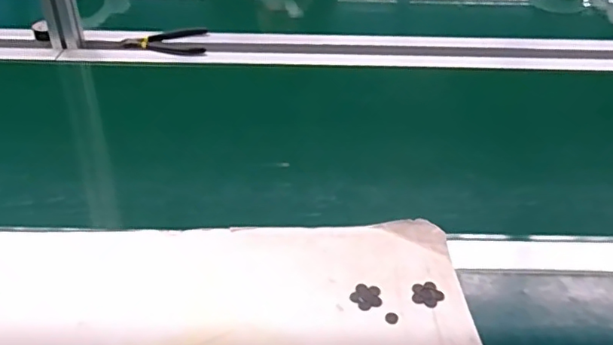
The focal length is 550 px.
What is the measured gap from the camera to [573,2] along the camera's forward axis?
128.9cm

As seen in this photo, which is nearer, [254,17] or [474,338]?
[474,338]

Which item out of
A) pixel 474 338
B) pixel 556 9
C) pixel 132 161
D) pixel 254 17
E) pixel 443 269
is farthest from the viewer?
pixel 254 17

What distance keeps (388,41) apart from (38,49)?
1.897 ft

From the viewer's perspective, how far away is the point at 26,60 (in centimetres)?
89.2

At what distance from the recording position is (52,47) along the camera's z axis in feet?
2.962

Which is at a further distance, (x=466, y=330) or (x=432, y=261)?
(x=432, y=261)

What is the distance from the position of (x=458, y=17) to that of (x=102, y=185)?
3.109ft

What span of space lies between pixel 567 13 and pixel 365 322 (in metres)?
1.145

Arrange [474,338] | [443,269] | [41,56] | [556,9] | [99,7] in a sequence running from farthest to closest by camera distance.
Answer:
[556,9]
[99,7]
[41,56]
[443,269]
[474,338]

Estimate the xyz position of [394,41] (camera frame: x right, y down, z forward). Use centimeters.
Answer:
(15.1, -22.5, 94.7)

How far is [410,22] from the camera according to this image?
1.447 m

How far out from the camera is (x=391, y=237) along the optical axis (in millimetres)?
520

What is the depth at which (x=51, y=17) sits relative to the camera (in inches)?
35.12

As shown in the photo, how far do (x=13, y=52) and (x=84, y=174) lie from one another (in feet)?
0.947

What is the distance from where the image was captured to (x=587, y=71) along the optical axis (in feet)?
2.964

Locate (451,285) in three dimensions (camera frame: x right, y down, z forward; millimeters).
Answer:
(125, 97, 474)

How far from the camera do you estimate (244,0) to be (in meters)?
1.840

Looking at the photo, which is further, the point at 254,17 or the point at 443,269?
the point at 254,17

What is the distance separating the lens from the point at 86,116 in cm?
99.1

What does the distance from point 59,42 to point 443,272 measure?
0.744 m

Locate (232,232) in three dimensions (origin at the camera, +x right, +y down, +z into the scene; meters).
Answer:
(-0.070, 0.057, 0.520)

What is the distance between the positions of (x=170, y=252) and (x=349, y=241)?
16.5 cm
